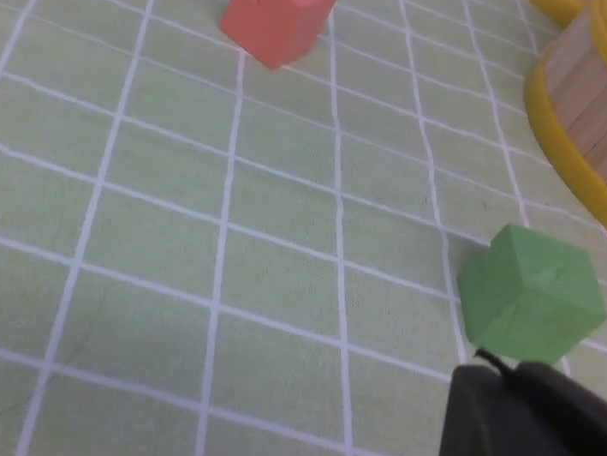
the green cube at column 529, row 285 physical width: 5.3 centimetres
